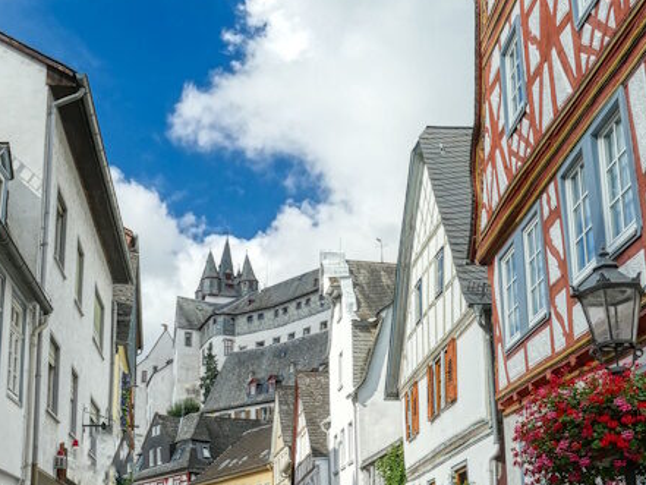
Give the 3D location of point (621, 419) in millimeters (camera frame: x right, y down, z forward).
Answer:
(1950, 1159, 7263)

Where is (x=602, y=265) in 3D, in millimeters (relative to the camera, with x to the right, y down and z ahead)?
(1982, 167, 7888)

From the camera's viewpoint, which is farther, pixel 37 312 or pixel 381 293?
pixel 381 293

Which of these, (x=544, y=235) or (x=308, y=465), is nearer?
(x=544, y=235)

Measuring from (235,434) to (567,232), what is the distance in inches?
2482

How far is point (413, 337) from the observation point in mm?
24262

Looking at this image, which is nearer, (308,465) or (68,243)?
(68,243)

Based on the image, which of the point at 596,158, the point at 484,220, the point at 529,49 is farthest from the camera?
the point at 484,220

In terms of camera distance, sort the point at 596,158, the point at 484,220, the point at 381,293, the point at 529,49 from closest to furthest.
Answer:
the point at 596,158
the point at 529,49
the point at 484,220
the point at 381,293

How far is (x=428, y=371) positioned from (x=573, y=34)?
11832 mm

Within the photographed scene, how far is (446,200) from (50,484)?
9019 millimetres

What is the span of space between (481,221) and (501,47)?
283 centimetres

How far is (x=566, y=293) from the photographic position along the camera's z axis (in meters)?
12.4

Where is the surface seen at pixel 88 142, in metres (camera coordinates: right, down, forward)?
(-3.97, -1.69, 18.41)

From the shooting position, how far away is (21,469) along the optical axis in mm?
14712

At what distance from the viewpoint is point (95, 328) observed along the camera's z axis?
22.9 metres

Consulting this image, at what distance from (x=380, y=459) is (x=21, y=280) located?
16660 millimetres

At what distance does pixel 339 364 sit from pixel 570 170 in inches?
964

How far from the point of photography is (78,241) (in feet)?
63.7

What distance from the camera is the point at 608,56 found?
10756 mm

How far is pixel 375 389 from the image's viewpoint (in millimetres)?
31335

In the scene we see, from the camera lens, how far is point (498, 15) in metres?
15.3

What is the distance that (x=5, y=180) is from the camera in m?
14.4
